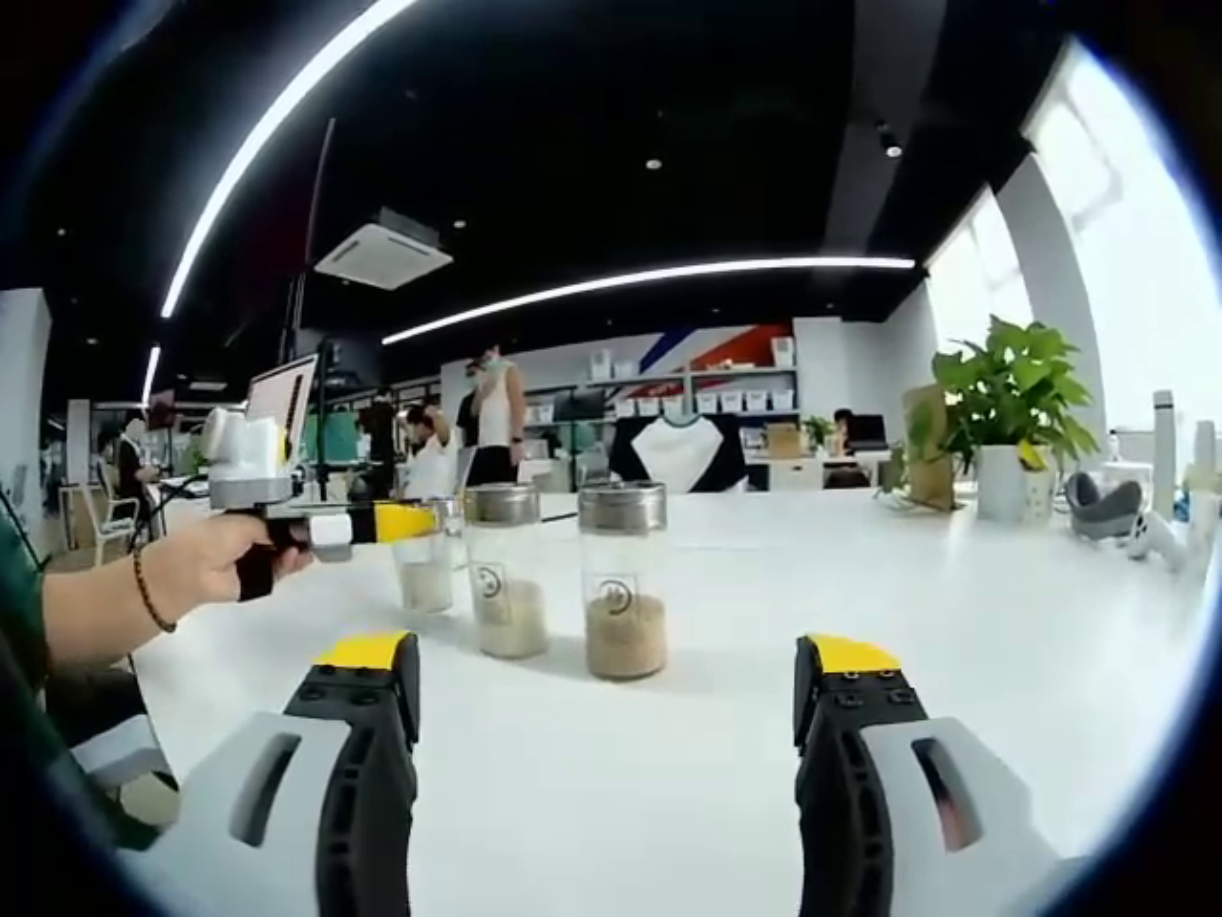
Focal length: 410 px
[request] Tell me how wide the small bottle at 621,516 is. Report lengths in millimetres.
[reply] ~46 millimetres
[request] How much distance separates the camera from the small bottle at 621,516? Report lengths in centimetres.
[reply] ~22.3 centimetres
